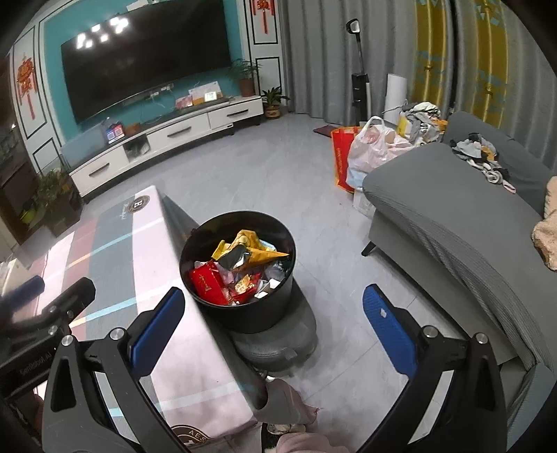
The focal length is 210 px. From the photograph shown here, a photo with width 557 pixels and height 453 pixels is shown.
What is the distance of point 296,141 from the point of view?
178.8cm

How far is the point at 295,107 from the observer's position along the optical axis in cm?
242.5

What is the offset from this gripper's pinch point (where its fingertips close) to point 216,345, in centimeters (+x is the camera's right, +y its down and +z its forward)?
(-8.9, 14.0, 14.1)

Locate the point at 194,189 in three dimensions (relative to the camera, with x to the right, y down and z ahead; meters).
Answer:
(-0.555, -0.248, 1.357)

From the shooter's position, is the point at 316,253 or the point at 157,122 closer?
the point at 316,253

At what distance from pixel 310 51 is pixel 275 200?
6.108ft

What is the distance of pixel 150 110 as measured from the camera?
1.603 metres

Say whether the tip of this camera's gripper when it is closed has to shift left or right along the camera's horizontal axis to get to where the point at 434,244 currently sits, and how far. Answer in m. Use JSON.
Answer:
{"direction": "right", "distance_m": 0.411}

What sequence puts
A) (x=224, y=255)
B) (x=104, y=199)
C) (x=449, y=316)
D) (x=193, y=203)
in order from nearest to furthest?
(x=224, y=255) → (x=449, y=316) → (x=193, y=203) → (x=104, y=199)

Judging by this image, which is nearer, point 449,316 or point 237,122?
point 449,316

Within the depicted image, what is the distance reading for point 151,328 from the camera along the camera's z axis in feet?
0.232

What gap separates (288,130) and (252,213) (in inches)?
70.99

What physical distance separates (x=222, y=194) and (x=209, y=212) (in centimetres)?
16.7

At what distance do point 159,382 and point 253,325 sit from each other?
21.9cm

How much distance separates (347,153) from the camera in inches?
41.24

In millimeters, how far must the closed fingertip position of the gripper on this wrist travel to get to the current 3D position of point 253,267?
297

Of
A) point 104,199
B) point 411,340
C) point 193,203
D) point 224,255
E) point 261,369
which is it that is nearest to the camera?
point 411,340

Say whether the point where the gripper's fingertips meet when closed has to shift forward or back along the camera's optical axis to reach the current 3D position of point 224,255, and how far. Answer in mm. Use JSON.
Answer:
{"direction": "forward", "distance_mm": 235}

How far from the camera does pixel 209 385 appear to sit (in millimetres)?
224

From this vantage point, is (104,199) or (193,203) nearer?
(193,203)

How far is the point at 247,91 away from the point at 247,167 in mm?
1140

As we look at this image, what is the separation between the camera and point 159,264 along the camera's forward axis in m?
0.384

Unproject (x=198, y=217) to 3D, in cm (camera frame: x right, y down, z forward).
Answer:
(-43.1, -4.7, 113.9)

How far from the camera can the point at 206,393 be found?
0.702 feet

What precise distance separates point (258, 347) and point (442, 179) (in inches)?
29.09

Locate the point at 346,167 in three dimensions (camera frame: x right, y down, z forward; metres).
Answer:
(0.388, -0.323, 1.105)

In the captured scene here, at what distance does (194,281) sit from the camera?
387 mm
